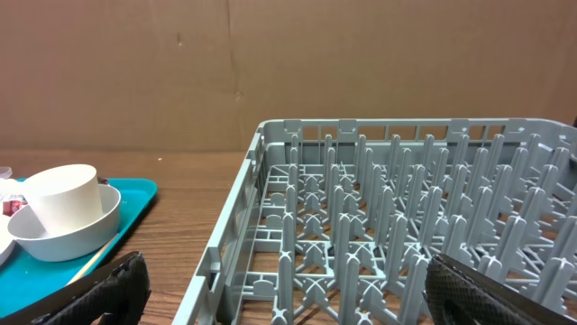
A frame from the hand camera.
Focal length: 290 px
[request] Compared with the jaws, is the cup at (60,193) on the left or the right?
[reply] Left, I think.
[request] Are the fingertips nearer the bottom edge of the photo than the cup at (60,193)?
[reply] Yes.
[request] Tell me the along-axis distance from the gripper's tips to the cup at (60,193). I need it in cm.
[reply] 20.8 cm forward.
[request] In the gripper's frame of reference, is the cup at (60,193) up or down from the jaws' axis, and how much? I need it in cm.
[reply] Move 9.7 cm down.
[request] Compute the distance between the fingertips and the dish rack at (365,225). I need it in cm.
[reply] The dish rack at (365,225) is 32.2 cm away.
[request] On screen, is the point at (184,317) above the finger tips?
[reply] No.
